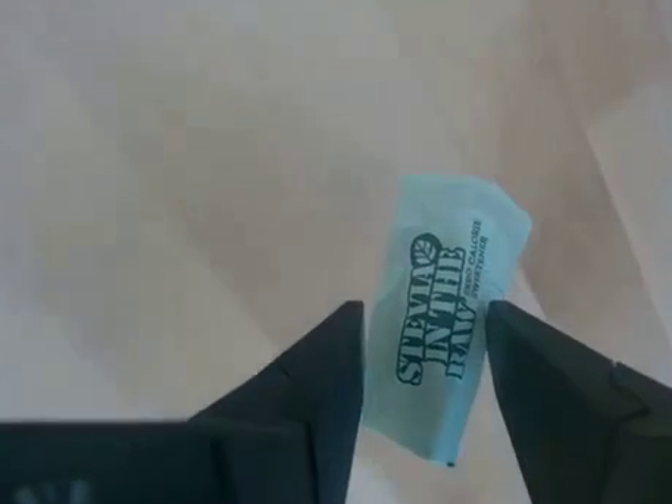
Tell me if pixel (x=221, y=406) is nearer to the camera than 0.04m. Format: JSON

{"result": false}

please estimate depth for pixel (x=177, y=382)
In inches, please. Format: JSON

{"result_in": 6.8}

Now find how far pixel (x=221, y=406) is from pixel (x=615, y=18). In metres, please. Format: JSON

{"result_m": 0.194}

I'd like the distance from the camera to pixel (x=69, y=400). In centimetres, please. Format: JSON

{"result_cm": 16.6}

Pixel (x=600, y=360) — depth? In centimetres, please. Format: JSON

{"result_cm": 7.1}

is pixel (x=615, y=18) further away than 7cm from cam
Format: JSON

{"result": true}

